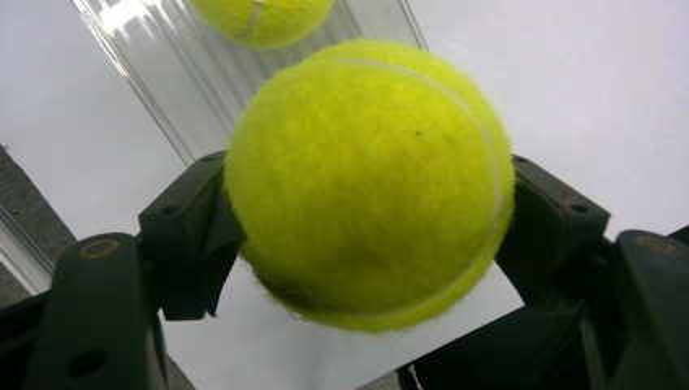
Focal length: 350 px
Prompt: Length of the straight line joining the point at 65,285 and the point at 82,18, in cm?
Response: Approximately 17.9 cm.

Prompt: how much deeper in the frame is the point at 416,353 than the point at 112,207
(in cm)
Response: 5.3 cm behind.

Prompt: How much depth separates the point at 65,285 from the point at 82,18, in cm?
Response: The point at 82,18 is 11.7 cm farther back.

